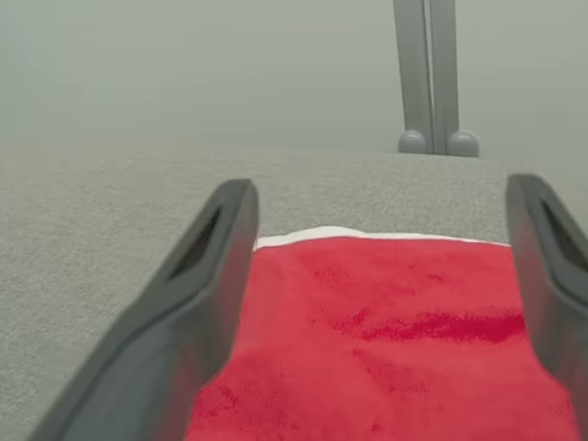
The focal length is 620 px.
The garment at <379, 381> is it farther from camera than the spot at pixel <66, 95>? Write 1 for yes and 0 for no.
0

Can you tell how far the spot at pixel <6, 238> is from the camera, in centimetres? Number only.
46.1

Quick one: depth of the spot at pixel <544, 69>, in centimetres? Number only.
70.7

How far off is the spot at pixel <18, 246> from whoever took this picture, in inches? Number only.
17.6

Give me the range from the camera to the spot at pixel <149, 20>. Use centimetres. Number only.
89.8

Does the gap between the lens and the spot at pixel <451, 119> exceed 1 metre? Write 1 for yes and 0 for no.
0

